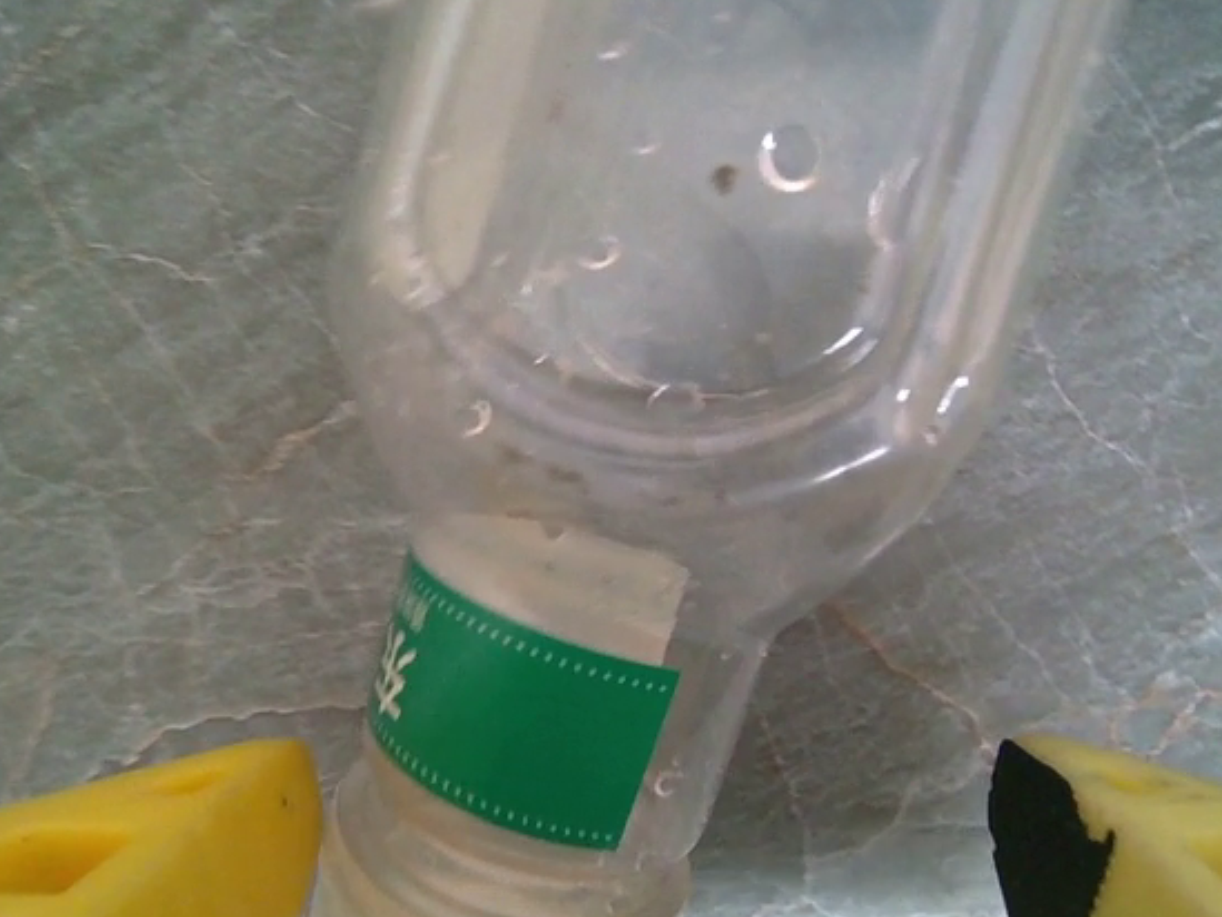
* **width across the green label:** 18 mm
